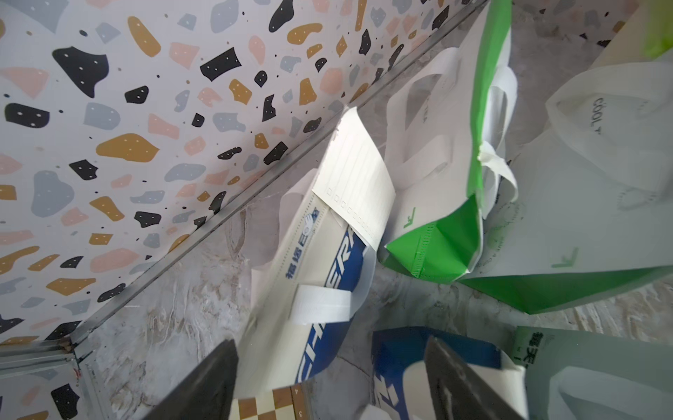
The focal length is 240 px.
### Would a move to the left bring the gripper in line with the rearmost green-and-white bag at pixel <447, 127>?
No.

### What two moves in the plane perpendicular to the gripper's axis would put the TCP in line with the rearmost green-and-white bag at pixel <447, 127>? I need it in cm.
right: 10.3, up: 6.1

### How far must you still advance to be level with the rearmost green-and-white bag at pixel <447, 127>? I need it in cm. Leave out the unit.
16.1

